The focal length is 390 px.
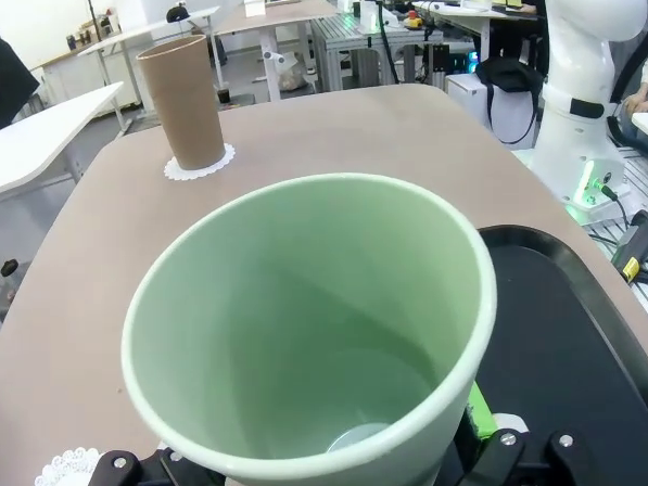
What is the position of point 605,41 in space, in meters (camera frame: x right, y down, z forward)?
(0.392, -0.284, 0.395)

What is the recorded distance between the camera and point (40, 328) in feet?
0.978

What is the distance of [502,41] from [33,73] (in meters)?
4.368

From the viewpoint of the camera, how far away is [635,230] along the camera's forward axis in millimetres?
449

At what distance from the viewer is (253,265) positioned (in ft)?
0.405

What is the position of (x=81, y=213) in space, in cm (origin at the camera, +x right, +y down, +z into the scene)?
(-31.2, -4.0, 43.9)

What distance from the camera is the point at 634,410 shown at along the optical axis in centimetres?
18.4

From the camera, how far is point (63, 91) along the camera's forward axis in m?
3.151

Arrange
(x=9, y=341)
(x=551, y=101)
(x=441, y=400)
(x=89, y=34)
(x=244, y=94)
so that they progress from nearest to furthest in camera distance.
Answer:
(x=441, y=400) < (x=9, y=341) < (x=551, y=101) < (x=244, y=94) < (x=89, y=34)

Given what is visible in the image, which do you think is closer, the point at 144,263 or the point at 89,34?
the point at 144,263

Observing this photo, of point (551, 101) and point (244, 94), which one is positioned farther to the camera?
point (244, 94)

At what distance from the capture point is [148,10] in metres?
2.801

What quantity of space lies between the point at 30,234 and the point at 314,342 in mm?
2793

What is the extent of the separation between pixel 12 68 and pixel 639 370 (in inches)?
166.34

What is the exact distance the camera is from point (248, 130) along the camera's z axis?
1.806ft

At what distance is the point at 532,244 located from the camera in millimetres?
307

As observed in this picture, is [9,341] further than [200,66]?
No

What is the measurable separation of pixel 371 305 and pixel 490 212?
0.871 ft

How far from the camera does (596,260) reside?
0.290 metres

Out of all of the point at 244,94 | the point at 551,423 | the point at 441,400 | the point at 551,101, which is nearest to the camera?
the point at 441,400

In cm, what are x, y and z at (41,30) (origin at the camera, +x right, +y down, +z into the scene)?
(-293.1, -222.6, 287.6)

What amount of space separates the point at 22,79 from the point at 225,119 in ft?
12.030

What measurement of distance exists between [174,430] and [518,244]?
1.041 ft
